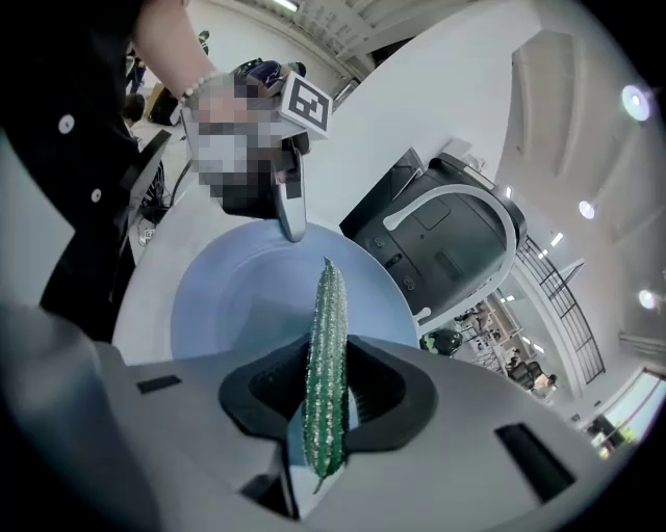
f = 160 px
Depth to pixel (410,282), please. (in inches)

22.8 inches.

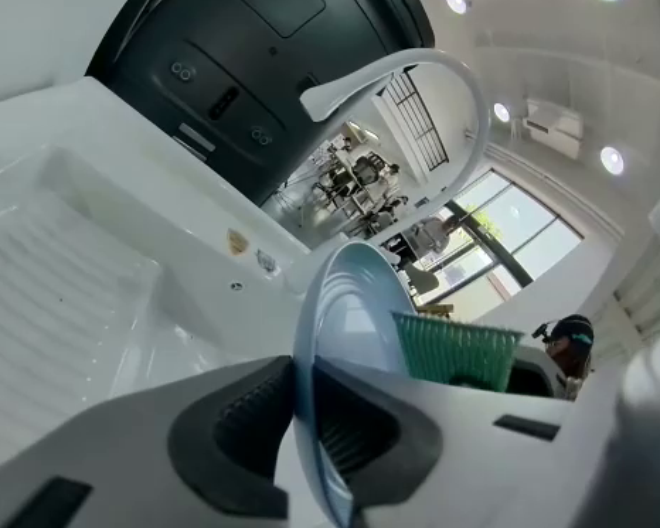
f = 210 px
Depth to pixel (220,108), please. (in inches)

14.3 inches.

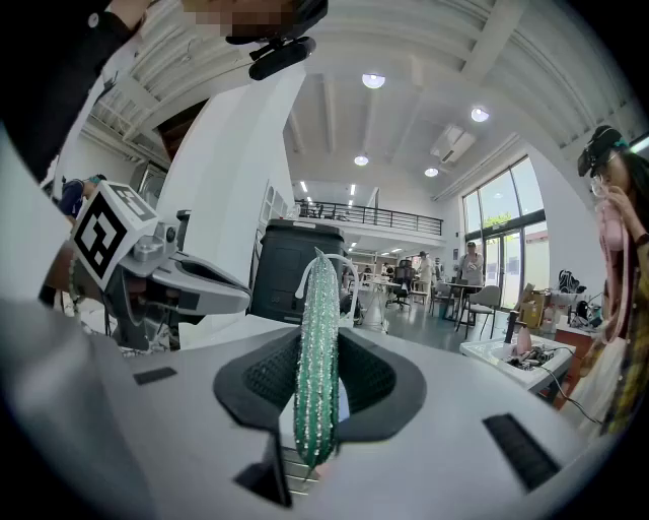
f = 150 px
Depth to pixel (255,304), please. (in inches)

34.1 inches.

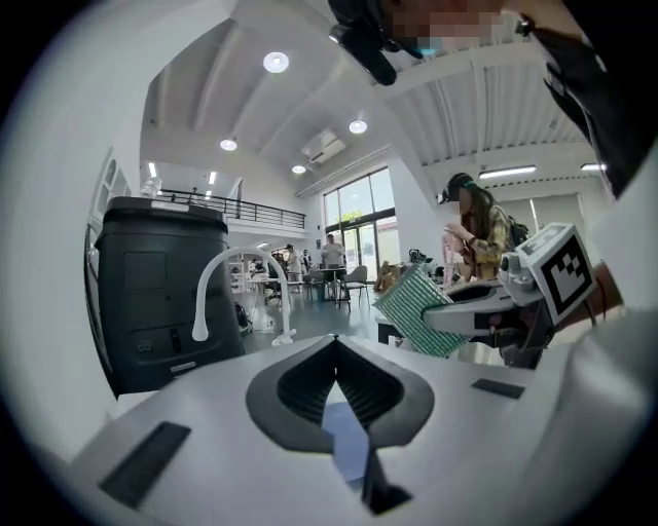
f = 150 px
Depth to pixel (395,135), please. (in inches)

65.1 inches.

